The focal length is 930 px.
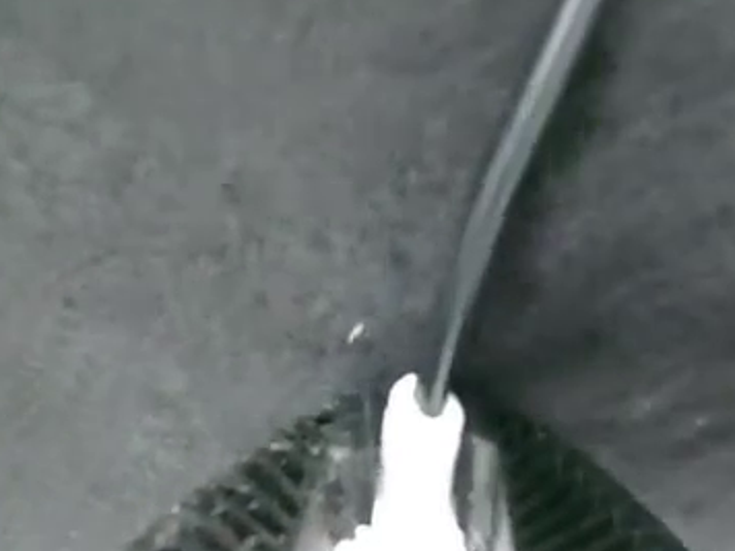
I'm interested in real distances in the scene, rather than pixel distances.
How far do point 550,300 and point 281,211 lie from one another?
0.034 metres

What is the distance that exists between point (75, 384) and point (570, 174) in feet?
0.277

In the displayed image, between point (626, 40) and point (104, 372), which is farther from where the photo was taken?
point (104, 372)

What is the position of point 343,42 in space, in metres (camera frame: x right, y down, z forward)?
(-0.002, -0.023, 0.094)

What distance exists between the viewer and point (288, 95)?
0.100 meters

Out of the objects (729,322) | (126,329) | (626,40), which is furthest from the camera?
(126,329)

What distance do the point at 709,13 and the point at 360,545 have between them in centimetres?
8.4

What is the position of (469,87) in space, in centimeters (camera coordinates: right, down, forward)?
(1.0, -1.9, 9.4)

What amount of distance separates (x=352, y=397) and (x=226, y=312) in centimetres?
2.0

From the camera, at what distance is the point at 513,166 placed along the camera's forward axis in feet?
0.317

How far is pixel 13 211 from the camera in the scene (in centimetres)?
12.1

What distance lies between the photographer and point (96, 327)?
134 mm

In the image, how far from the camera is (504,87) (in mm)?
93

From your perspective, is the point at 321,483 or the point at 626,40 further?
the point at 321,483

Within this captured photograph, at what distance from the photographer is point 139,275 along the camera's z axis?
12.5 cm

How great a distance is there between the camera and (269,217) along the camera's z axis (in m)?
0.112

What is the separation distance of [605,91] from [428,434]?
5.0 centimetres

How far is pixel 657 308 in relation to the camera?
108 millimetres

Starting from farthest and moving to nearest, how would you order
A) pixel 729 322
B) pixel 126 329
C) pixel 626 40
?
pixel 126 329 > pixel 729 322 > pixel 626 40

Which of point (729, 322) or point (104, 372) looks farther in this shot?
point (104, 372)

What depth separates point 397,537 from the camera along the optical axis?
12.7cm

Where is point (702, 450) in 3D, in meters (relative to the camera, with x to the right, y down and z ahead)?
(0.046, 0.024, 0.124)

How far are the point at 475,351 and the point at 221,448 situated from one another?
0.050m
